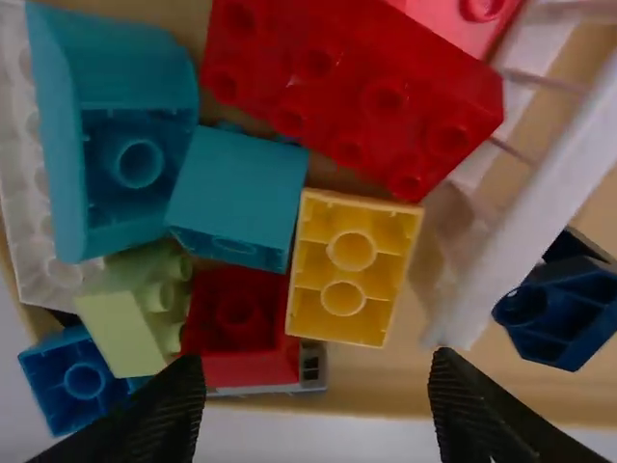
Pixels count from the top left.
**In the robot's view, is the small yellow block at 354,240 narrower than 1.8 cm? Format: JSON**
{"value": false}

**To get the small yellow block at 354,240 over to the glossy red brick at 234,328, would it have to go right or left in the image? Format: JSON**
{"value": "left"}

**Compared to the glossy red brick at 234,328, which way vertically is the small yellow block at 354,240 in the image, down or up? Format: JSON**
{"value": "up"}

